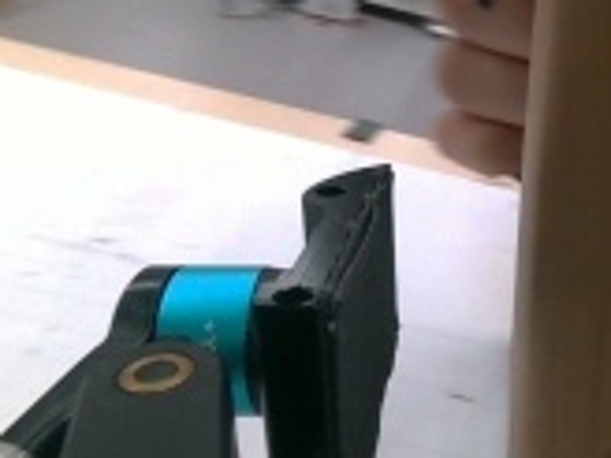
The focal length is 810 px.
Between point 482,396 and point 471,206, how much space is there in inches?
7.62

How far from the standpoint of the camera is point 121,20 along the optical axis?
2853mm

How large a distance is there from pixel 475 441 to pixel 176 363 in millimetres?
275

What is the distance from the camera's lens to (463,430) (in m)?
0.33

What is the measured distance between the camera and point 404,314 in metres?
0.40

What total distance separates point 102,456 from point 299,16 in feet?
10.88

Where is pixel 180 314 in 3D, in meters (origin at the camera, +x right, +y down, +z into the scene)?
(-0.012, 0.008, 0.084)

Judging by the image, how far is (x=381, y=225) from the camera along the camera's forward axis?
0.10 metres

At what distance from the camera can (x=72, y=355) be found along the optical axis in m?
0.35

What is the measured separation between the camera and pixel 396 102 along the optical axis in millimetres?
2540

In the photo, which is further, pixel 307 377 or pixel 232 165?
pixel 232 165

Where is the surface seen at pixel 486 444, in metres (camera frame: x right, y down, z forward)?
(0.074, 0.088, 0.325)

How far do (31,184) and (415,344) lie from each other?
0.749 ft

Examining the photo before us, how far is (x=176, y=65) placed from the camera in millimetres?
2543

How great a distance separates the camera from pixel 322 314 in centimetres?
7.7

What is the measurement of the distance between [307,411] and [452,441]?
26.1 centimetres

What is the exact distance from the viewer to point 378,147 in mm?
592

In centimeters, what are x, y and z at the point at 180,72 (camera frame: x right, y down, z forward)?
(-34.8, -46.0, 248.2)

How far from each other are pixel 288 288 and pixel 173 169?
437mm
